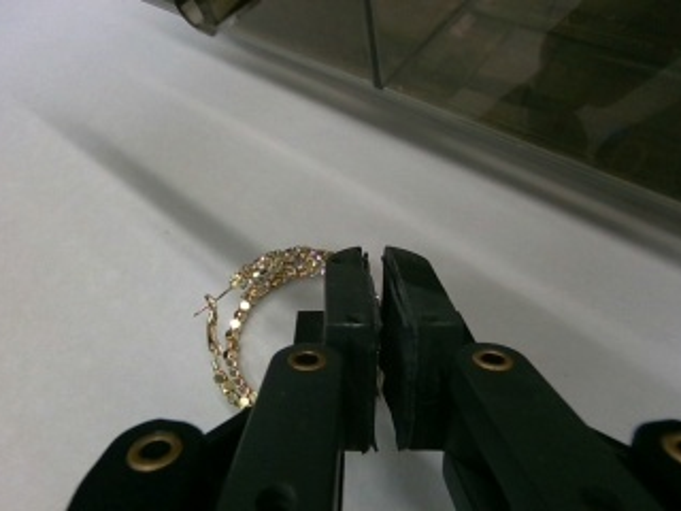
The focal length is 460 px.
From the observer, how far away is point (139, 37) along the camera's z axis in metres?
0.222

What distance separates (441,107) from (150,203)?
0.355 ft

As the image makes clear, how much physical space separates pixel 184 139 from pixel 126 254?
0.053m

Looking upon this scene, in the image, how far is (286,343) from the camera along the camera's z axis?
12.4 centimetres

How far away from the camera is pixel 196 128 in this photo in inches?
6.99

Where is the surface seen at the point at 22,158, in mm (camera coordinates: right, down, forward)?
(-129, -39, 184)

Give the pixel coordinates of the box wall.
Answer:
(575, 96)

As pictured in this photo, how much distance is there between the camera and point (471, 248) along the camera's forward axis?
0.434 feet

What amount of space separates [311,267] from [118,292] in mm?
61

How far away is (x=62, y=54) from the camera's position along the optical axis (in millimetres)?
224

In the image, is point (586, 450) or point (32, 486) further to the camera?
point (32, 486)

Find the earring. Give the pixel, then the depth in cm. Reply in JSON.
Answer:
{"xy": [250, 305], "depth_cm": 13.2}

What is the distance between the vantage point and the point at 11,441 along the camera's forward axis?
0.393 ft

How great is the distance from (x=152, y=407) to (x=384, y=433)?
65 mm

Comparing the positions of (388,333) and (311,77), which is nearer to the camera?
(388,333)

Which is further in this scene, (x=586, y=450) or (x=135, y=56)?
(x=135, y=56)

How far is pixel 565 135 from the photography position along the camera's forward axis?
15.0 cm

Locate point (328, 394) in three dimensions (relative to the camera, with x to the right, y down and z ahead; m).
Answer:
(-0.002, 0.019, 0.064)

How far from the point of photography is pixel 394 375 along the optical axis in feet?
0.279
